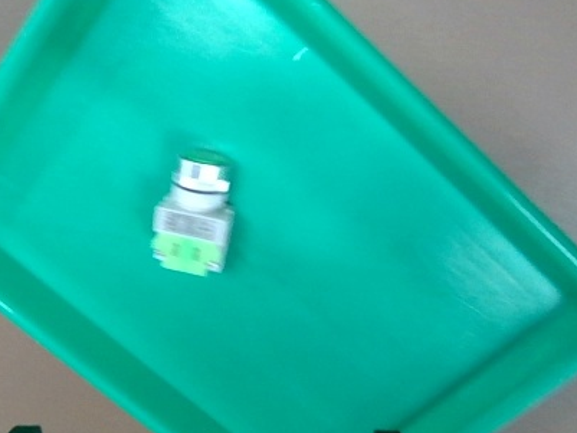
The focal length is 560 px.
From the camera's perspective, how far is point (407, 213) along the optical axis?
31.2 cm

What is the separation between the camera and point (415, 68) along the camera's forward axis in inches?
11.41

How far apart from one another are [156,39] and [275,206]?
0.109m

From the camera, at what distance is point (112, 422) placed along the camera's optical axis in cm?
36.9

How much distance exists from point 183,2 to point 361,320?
0.202m

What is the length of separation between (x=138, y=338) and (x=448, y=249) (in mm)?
197

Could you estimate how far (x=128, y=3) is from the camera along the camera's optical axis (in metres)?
0.287

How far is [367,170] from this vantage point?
307 millimetres

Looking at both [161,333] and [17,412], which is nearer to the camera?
[161,333]

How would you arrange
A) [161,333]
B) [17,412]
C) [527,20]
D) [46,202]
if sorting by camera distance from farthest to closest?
[17,412]
[161,333]
[46,202]
[527,20]

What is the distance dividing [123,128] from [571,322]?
27.2cm

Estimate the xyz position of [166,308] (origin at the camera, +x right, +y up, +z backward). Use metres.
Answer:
(-0.076, -0.058, -0.341)

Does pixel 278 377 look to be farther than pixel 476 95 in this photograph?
Yes

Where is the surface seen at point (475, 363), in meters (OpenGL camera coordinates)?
(0.112, -0.089, -0.339)

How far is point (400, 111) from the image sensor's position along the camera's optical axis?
0.279 meters

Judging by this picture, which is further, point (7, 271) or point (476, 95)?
point (7, 271)

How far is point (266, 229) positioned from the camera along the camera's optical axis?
32.0 centimetres

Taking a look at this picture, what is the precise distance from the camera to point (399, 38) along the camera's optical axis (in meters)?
0.286

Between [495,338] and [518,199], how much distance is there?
9.5cm

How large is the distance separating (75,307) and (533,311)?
27.6 cm

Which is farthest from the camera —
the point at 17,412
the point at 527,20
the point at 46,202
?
the point at 17,412

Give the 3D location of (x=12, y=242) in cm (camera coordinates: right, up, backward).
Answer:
(-17.2, -1.6, -33.3)

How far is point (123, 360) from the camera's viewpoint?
13.64 inches
